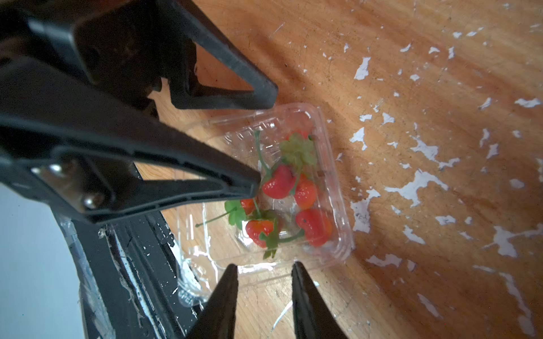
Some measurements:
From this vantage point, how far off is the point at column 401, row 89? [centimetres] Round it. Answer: 15 centimetres
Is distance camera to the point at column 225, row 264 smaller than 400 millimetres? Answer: yep
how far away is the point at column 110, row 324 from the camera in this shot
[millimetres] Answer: 201 millimetres
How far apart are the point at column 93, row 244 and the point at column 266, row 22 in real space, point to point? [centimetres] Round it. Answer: 31 centimetres
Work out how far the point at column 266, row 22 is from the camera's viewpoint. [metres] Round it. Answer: 0.20 metres
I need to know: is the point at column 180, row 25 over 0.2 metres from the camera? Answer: nope
